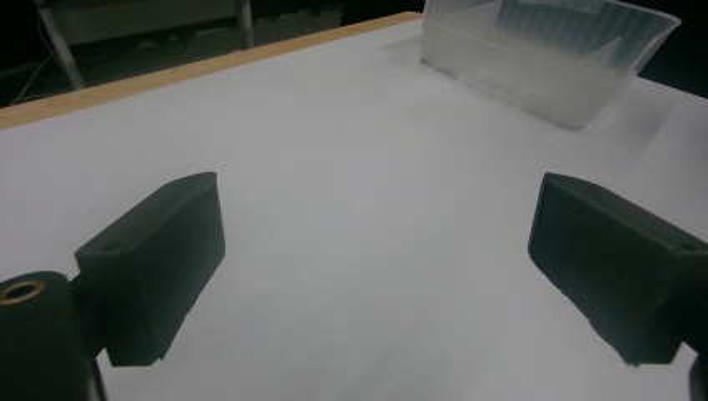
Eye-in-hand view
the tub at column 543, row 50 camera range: 460 mm
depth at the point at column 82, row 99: 332 mm
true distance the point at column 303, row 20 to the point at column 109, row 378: 2587 mm
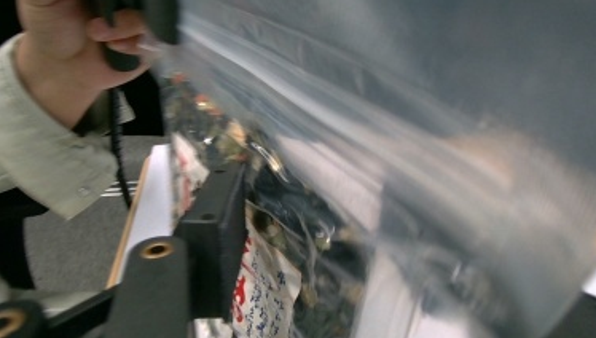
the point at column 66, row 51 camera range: 219 mm
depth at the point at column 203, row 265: 76 mm
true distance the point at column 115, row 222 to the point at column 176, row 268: 1339 mm
